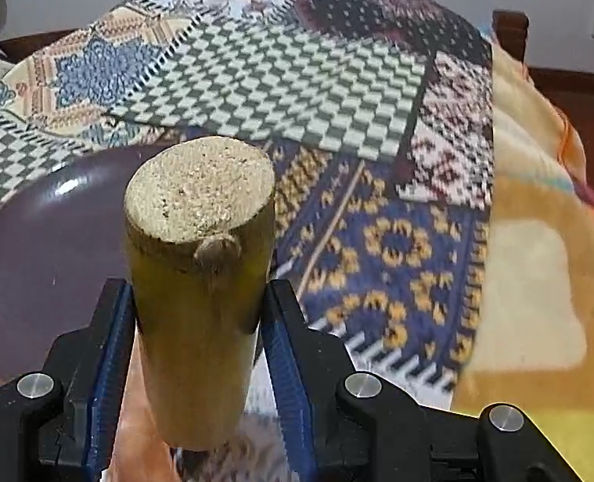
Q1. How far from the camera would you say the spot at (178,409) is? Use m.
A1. 0.132

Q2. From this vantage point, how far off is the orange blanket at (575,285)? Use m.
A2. 0.272

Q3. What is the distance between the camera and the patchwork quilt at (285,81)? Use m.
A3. 0.437

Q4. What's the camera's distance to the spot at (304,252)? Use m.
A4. 0.275

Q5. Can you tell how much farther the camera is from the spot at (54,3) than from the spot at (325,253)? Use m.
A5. 1.111

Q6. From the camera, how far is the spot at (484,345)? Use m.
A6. 0.241

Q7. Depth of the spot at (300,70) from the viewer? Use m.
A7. 0.453

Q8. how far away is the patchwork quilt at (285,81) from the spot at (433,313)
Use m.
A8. 0.281

